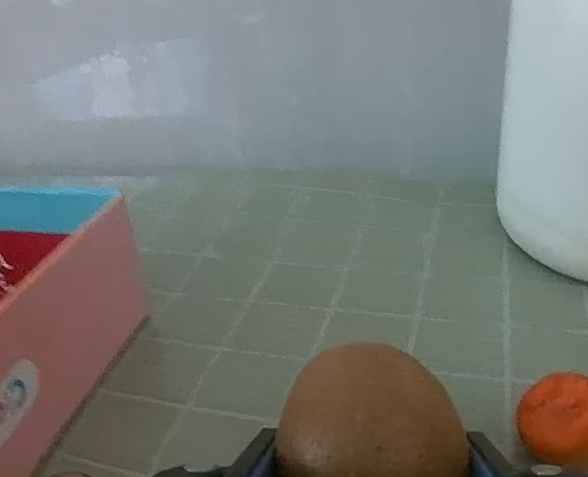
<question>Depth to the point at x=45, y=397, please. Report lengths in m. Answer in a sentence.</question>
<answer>The point at x=45, y=397 sits 0.183 metres from the camera.</answer>
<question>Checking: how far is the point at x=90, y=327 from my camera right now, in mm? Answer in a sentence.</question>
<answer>The distance from the camera to the point at x=90, y=327 is 209 millimetres.</answer>
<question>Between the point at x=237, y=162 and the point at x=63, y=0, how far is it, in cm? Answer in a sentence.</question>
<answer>The Euclidean distance from the point at x=63, y=0 to the point at x=237, y=162 measures 19.0 centimetres.</answer>
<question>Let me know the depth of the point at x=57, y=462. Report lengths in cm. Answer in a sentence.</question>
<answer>The range from the camera to the point at x=57, y=462 is 18.1 centimetres.</answer>
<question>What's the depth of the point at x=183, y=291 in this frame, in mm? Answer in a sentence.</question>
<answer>Seen from the camera, the point at x=183, y=291 lies at a depth of 271 millimetres.</answer>
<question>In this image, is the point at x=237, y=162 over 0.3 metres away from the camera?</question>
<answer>Yes.</answer>
